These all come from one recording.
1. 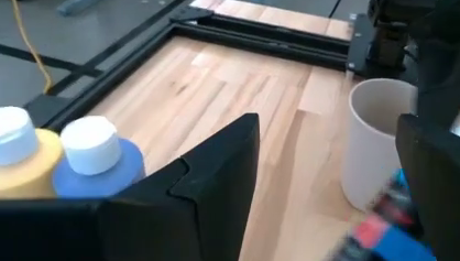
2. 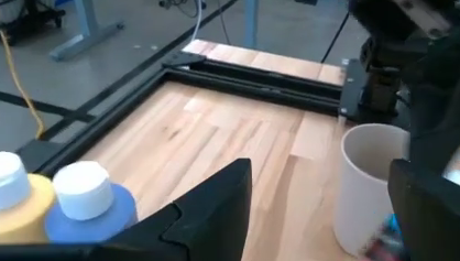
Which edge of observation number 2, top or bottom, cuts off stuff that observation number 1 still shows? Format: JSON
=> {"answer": "bottom"}
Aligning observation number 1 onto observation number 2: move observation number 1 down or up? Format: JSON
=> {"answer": "down"}
